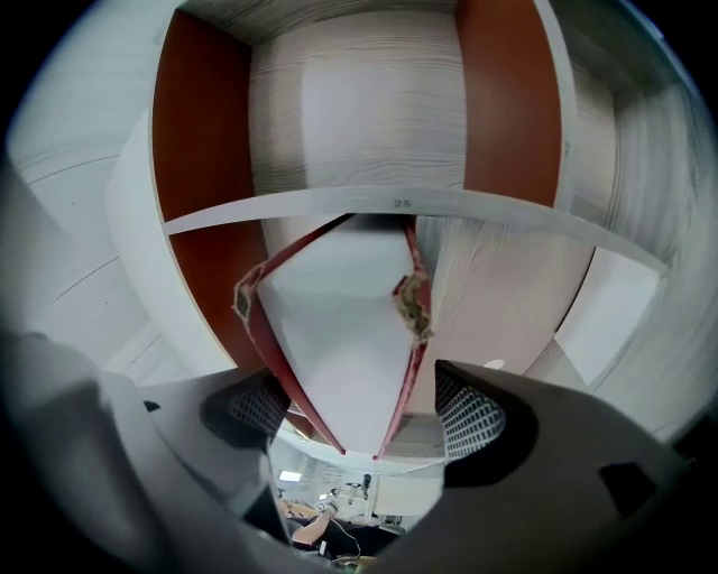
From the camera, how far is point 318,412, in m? Around 0.081 meters
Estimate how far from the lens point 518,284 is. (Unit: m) Around 0.196 meters
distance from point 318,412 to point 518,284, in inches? Around 11.4 inches
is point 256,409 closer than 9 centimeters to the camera Yes
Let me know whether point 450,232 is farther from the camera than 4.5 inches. Yes
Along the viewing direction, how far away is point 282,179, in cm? Around 18.4 centimeters
